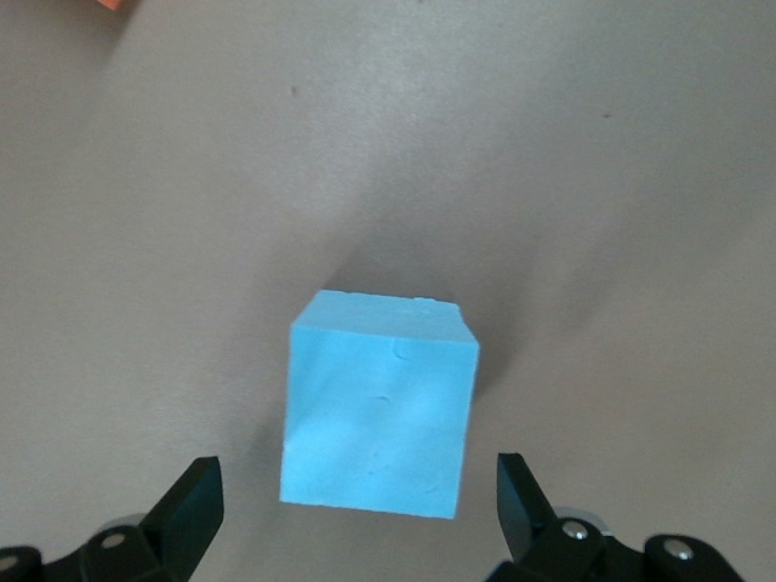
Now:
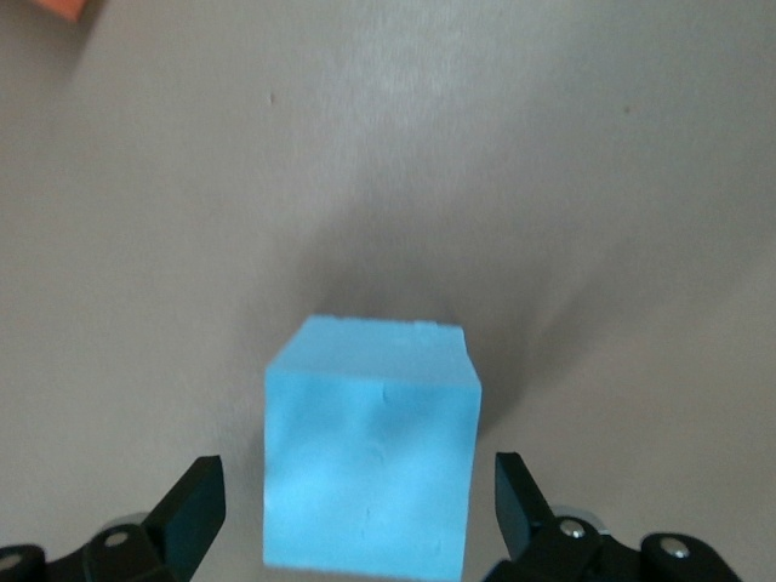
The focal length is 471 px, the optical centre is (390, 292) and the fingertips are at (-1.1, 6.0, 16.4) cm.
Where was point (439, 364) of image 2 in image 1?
[440, 328]
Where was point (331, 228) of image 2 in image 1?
[342, 210]
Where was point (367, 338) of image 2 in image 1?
[374, 309]
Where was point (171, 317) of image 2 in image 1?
[190, 287]
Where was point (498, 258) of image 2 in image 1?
[491, 243]
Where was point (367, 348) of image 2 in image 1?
[375, 316]
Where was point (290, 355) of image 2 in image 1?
[308, 318]
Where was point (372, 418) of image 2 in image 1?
[381, 370]
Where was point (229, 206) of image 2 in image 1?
[249, 187]
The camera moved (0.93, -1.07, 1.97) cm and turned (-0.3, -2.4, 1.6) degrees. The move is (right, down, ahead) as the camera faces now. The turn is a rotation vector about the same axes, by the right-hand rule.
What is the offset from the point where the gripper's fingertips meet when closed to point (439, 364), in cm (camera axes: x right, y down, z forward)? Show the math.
Same point in image 1: (440, 328)
Lens distortion: small
Without the rotation = (440, 328) rotated by (0.3, 2.4, -1.6) degrees = (461, 324)
Disparity in y = 324 - 364 = -40 px
Pixels from centre = 324 - 292 = 32 px
Depth = (focal length * move down - pixels from centre * move ahead) / disparity = (471 * (-1.07) - 32 * 1.97) / (-40) = (-503.97 - 63.04) / (-40) = -567.01 / (-40) = 14.2 cm
Right of the camera = (x - centre x) * depth / focal length = (439 - 390) * 14.2 / 471 = 1.5 cm
Down from the camera = (y - centre y) * depth / focal length = (364 - 292) * 14.2 / 471 = 2.2 cm
From the fingertips = (right, down, depth) - fingertips = (1.5, 2.2, 14.2) - (-1.1, 6.0, 16.4) = (2.6, -3.8, -2.2) cm
Would the fingertips close on that exact spot? no
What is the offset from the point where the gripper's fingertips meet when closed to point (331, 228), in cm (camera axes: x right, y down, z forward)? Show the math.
Same point in image 1: (342, 210)
Lens distortion: small
Without the rotation = (342, 210) rotated by (0.3, 2.4, -1.6) degrees = (360, 209)
Disparity in x = 360 - 331 = 29 px
Pixels from centre = 360 - 390 = -30 px
Depth = (focal length * move right - pixels from centre * move ahead) / disparity = (471 * 0.93 - (-30) * 1.97) / 29 = (438.03 - (-59.1)) / 29 = 497.13 / 29 = 17.1 cm
Right of the camera = (x - centre x) * depth / focal length = (331 - 390) * 17.1 / 471 = -2.1 cm
Down from the camera = (y - centre y) * depth / focal length = (228 - 292) * 17.1 / 471 = -2.3 cm
From the fingertips = (right, down, depth) - fingertips = (-2.1, -2.3, 17.1) - (-1.1, 6.0, 16.4) = (-1.0, -8.3, 0.7) cm
Would the fingertips close on that exact spot? no
